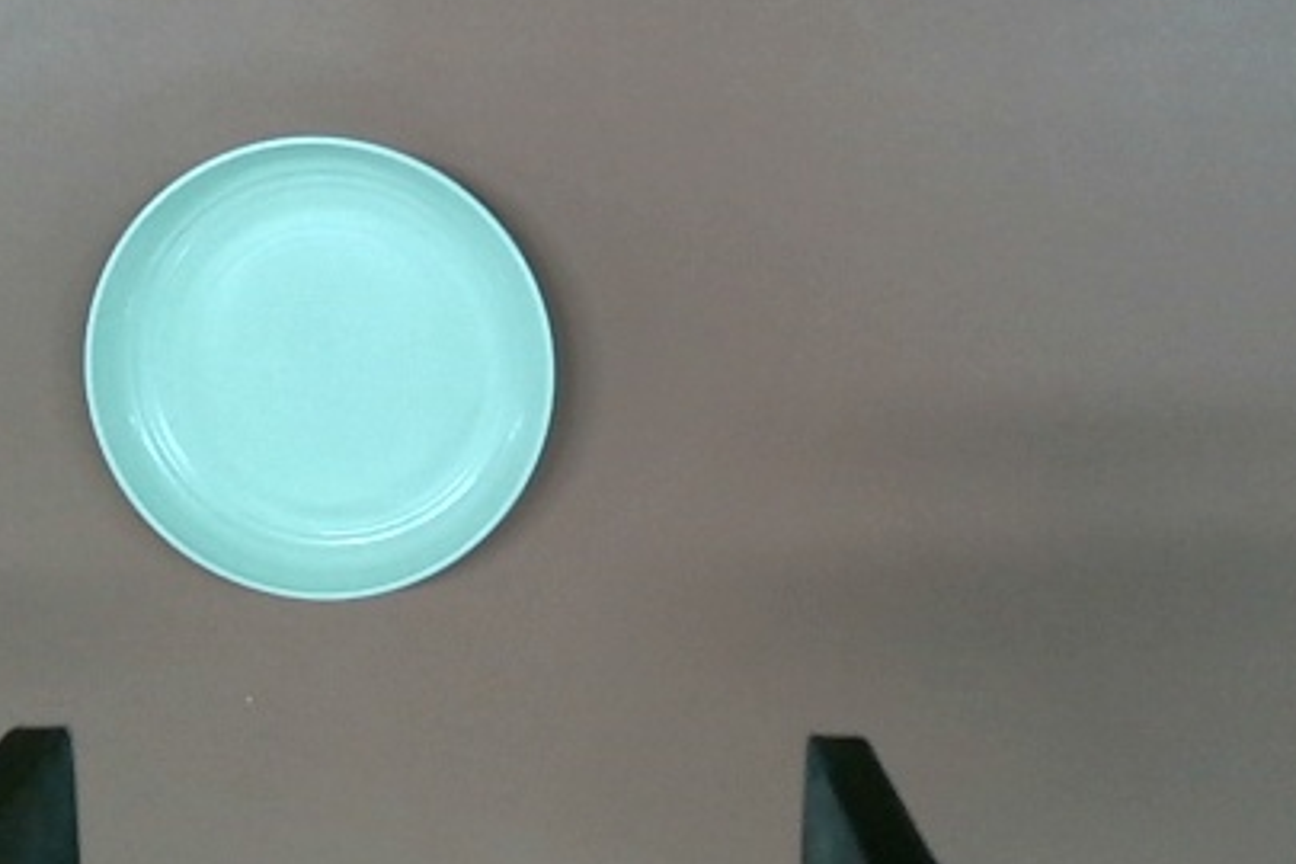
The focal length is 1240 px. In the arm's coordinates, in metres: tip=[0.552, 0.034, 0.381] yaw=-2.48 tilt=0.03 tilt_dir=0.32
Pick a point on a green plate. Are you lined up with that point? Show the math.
Green plate: pixel (315, 340)
Going straight down, the gripper lands at: (523, 362)
Error right in the picture ~ -0.091 m
Error up in the picture ~ 0.008 m
Picture right, in the arm's axes = (cos(yaw), sin(yaw)) = (cos(-2.48), sin(-2.48)) = (-0.789, -0.614)
Picture up, in the arm's axes = (-sin(yaw), cos(yaw)) = (0.614, -0.789)
Move = error right * picture right + error up * picture up = -0.091 * (-0.789, -0.614) + 0.008 * (0.614, -0.789) = (0.077, 0.050) m
New position = tip + move = (0.552, 0.034) + (0.077, 0.050) = (0.629, 0.084) m
Distance to move = sqrt(0.077**2 + 0.050**2) = 0.092 m
Lined up (within 0.02 m)? 0.092 >= 0.02, so no
